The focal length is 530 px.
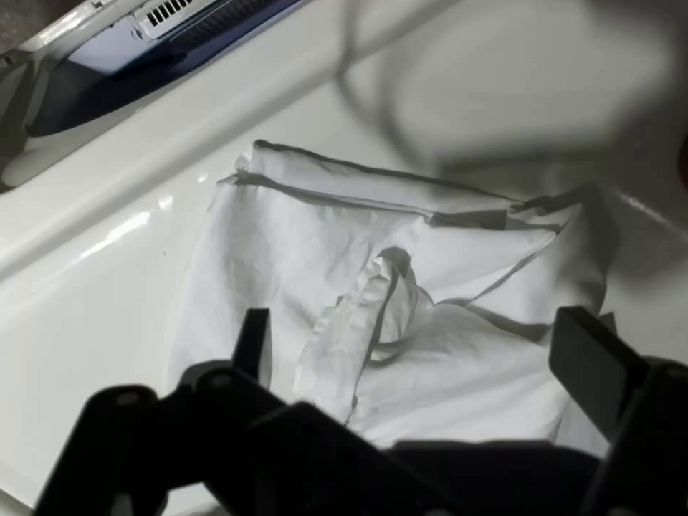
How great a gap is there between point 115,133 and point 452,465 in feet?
1.002

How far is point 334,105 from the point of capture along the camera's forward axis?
0.313 meters

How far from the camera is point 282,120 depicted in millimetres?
309

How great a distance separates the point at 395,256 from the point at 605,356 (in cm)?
20.9

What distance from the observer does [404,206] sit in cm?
33.2

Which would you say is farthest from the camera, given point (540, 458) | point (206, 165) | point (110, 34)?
point (110, 34)

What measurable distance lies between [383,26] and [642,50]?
159 mm

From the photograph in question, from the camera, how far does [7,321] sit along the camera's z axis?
323mm

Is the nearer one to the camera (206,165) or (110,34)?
(206,165)

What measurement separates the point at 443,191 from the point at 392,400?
134 millimetres

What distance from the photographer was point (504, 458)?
0.092 metres

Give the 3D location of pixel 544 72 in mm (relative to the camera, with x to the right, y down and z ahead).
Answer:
(120, -112, 324)

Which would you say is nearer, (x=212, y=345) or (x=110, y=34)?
(x=212, y=345)

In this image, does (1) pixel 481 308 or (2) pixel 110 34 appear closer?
(1) pixel 481 308

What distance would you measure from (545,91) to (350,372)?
0.681 feet

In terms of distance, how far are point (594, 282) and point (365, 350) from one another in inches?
5.57

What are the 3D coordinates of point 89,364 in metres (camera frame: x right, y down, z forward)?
(-0.171, 0.071, 0.344)

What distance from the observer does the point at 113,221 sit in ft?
1.025

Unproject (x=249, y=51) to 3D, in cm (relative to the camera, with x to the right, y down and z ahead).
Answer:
(-5.7, -12.4, 31.4)

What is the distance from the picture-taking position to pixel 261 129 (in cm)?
30.8

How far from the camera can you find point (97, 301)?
12.89 inches

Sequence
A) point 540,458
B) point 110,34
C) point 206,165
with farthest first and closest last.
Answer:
point 110,34
point 206,165
point 540,458

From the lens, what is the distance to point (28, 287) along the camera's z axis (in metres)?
0.318
